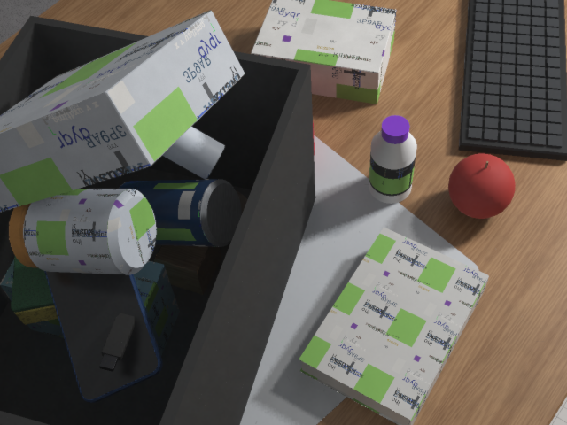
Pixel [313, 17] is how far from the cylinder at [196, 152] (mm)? 362
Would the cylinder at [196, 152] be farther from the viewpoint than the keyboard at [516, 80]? No
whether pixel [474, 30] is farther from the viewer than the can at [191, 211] Yes
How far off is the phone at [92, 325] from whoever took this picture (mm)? 707
